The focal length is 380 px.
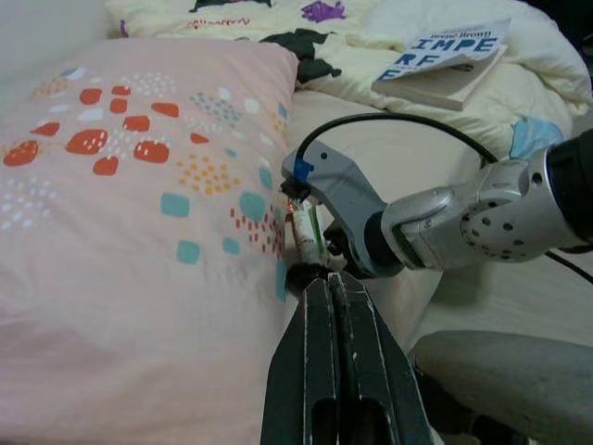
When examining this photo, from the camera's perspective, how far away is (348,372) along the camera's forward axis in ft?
0.230

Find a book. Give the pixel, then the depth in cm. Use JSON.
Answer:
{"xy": [454, 56], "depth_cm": 60.8}

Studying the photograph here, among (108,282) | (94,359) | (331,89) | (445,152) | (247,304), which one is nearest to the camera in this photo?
(94,359)

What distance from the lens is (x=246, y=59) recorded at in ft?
1.868

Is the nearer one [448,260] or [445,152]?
[448,260]

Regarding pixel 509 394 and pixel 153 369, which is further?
pixel 509 394

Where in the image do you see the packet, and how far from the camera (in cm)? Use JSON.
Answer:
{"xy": [306, 236], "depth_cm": 39.2}

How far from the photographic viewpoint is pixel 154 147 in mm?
368

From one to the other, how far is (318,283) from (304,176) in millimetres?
229

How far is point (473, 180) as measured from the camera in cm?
25.6

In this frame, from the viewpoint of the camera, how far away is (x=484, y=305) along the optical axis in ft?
2.767

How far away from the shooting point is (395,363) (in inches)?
2.85

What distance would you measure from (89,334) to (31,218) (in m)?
0.114

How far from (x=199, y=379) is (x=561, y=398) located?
0.280 meters

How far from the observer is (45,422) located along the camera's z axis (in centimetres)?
22.5

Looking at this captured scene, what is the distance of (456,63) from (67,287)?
61.2cm

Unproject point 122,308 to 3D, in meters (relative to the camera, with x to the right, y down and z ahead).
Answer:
(-0.125, 0.059, 0.258)

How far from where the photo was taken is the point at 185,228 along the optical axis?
313 millimetres

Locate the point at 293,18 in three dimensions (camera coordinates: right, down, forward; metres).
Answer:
(-0.021, -0.497, 0.895)
